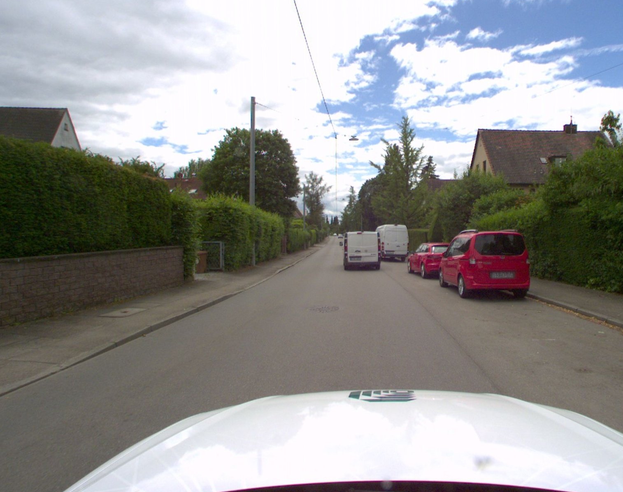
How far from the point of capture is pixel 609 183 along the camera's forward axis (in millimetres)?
8542

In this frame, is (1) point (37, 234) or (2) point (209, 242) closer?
(1) point (37, 234)

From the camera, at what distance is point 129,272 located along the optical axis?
10.9 metres

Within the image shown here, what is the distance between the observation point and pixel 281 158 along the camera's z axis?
36.9m

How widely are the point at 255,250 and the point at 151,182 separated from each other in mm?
11140

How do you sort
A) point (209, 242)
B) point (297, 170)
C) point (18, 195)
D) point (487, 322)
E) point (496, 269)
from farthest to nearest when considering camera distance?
point (297, 170) > point (209, 242) > point (496, 269) > point (18, 195) > point (487, 322)

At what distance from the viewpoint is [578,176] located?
1041 centimetres

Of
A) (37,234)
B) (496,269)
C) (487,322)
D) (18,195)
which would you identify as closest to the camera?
(487,322)

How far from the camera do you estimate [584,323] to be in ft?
20.6

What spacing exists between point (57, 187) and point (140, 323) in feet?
11.1

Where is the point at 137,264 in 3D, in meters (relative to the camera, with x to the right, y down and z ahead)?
(-4.33, 0.46, 11.20)

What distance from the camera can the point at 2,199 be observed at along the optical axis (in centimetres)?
773

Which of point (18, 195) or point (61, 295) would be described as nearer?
point (18, 195)

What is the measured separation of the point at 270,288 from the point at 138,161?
528 centimetres

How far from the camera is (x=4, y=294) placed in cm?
766

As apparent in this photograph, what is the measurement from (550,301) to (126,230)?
10.5 m

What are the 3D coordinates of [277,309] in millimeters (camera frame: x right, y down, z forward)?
(-639, 1351, 8940)

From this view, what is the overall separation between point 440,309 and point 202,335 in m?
4.55

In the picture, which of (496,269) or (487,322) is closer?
(487,322)

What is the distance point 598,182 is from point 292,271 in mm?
14381

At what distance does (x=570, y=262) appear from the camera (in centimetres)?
1045

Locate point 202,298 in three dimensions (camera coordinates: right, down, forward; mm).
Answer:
(-2613, 1305, 10638)

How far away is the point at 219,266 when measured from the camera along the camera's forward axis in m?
18.2
